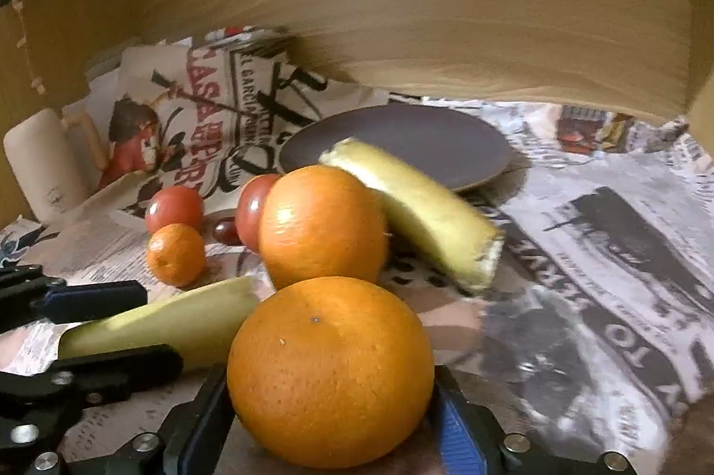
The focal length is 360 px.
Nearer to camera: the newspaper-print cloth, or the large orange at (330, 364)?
Weighing the newspaper-print cloth against the large orange at (330, 364) for camera distance, the nearer is the large orange.
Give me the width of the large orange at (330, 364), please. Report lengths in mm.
The span of the large orange at (330, 364) from edge to edge is 58 millimeters.
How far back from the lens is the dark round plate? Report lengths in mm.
Measured from the camera, the dark round plate is 279 millimeters away.
